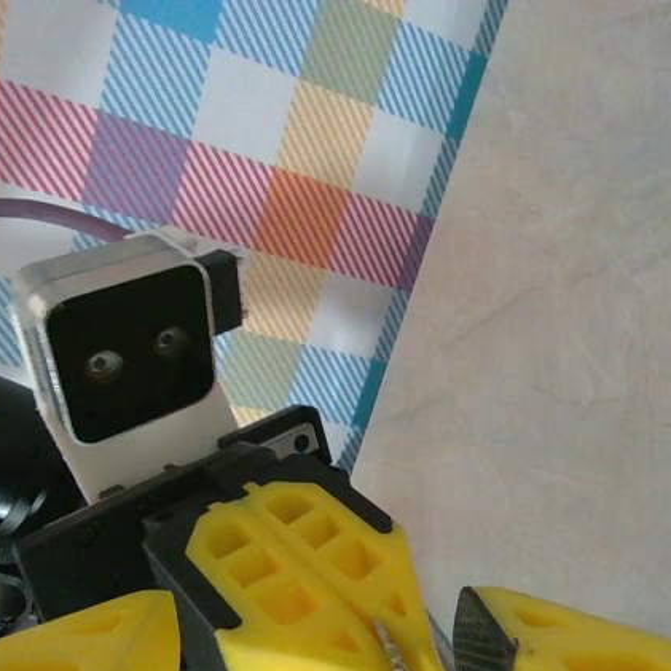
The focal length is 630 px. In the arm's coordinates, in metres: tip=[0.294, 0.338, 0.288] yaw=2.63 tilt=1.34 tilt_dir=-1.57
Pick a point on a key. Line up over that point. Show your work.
Key: pixel (397, 660)
Going straight down, the gripper lands: right of the image
Gap right in the image ≈ -0.020 m
Gap up in the image ≈ -0.002 m
Image right, in the arm's axes = (cos(yaw), sin(yaw)) = (cos(2.63), sin(2.63)) = (-0.872, 0.490)
Image up, in the arm's axes = (-sin(yaw), cos(yaw)) = (-0.490, -0.872)
Move = gap right × image right + gap up × image up = -0.020 × (-0.872, 0.490) + (-0.002) × (-0.490, -0.872) = (0.018, -0.008) m
Goal = tip + move = (0.294, 0.338) + (0.018, -0.008) = (0.312, 0.330) m
Length of the move = √(0.018² + (-0.008)²) = 0.01970 m
Lined up before the move (within 0.02 m)? 0.01970 < 0.02, so yes
